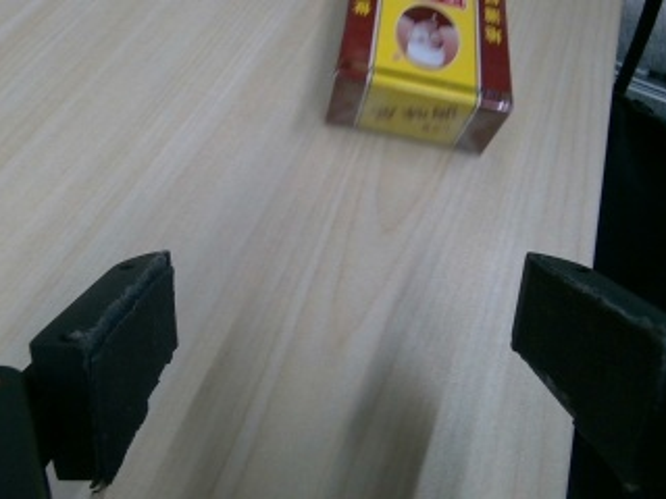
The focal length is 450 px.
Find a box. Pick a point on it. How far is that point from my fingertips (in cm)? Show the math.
Where the fingertips would meet: pixel (344, 279), depth ≈ 11.4 cm
Box: pixel (423, 73), depth ≈ 14.7 cm
Ahead = object depth − fingertip depth = 14.7 − 11.4 = 3.3 cm
Right of the fingertips ≈ 2.9 cm
Down from the fingertips ≈ -6.5 cm
Total distance = √(ahead² + right² + down²) = √(3.3² + 2.9² + (-6.5)²) = 7.8 cm
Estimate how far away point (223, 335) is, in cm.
12.7
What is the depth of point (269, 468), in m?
0.114
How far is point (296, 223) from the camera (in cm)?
14.6
